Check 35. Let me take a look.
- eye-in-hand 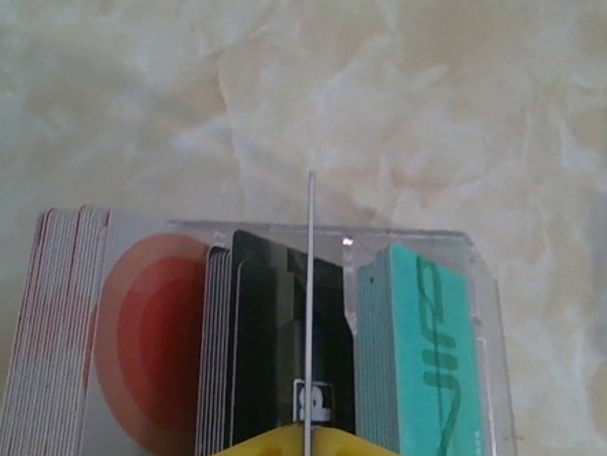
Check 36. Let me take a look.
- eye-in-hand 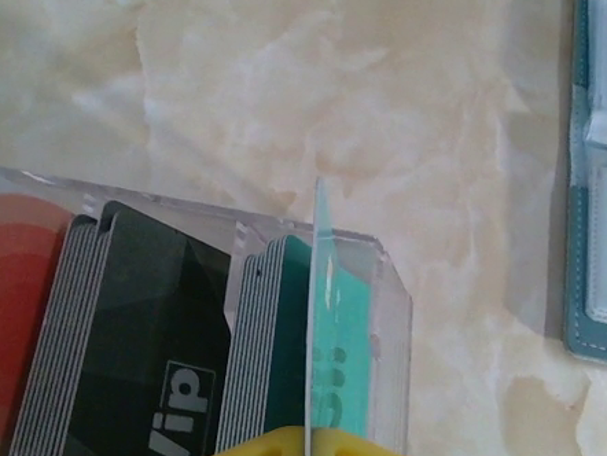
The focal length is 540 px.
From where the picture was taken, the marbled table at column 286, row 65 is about 20.3 cm away.
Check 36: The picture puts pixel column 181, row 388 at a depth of 11.4 cm.
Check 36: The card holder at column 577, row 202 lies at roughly 18.3 cm from the camera.
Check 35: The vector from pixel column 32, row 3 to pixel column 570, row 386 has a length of 27.6 cm.
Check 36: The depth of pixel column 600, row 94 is 19.7 cm.
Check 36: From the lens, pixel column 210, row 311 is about 12.4 cm away.
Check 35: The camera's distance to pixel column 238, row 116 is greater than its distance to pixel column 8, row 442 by 11.8 cm.
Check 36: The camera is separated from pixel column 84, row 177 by 18.2 cm.
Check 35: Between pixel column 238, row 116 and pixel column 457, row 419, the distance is 14.2 cm.
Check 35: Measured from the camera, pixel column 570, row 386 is 17.1 cm away.
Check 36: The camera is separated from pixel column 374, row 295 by 12.4 cm.
